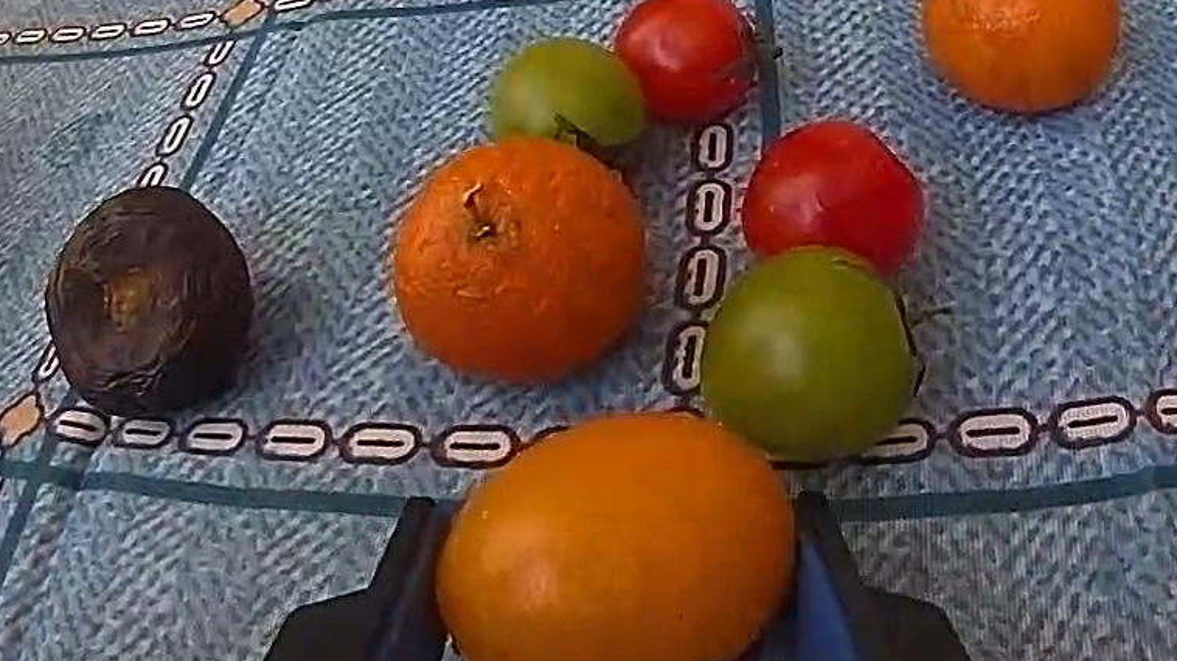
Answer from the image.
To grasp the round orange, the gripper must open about thirty-eight millimetres.
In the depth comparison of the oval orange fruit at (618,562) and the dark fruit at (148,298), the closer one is the oval orange fruit.
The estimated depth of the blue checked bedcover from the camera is one hundred forty-nine millimetres.
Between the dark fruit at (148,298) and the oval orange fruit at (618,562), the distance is ninety-six millimetres.
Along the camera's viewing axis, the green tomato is one hundred twenty-one millimetres out.
